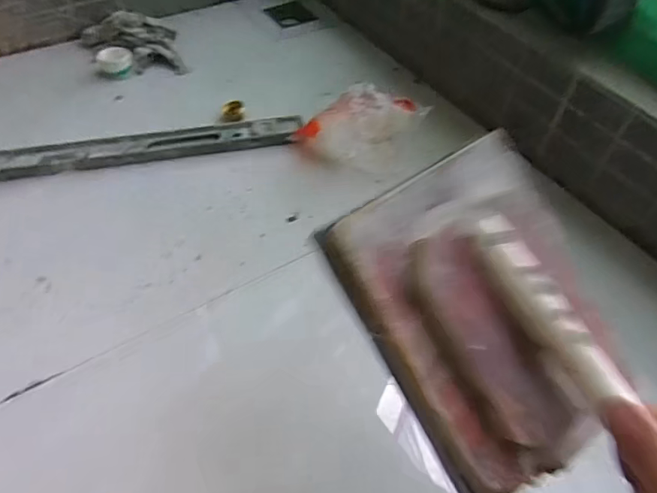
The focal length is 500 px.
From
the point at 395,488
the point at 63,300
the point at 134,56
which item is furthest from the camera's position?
the point at 134,56

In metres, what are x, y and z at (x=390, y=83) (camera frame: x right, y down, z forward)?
(0.129, -0.337, 1.032)

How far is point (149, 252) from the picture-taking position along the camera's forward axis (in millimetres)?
734

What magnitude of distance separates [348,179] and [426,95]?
32.7 cm

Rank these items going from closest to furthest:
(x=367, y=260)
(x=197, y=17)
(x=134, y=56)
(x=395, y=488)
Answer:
(x=367, y=260)
(x=395, y=488)
(x=134, y=56)
(x=197, y=17)

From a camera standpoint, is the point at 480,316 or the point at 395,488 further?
the point at 395,488

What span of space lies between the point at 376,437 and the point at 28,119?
817 millimetres

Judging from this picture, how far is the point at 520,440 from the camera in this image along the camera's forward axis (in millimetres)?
310

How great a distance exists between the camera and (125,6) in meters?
1.053

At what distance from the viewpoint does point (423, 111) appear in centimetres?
85.0

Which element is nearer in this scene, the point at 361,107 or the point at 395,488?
the point at 395,488

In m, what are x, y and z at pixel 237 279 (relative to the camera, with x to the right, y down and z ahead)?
(-0.130, 0.047, 0.716)

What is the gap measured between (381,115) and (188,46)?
0.472 m

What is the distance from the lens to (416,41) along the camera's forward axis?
3.312 feet

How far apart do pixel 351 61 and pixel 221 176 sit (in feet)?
1.432

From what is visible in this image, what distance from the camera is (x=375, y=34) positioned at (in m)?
1.097

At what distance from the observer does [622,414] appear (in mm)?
290

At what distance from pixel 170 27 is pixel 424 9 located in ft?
1.743

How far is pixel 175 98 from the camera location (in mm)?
976

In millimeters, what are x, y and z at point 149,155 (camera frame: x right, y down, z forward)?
(-301, -152, 841)

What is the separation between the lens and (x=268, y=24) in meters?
1.130

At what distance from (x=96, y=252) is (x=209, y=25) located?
625 millimetres

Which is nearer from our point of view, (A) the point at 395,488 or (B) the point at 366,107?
(A) the point at 395,488
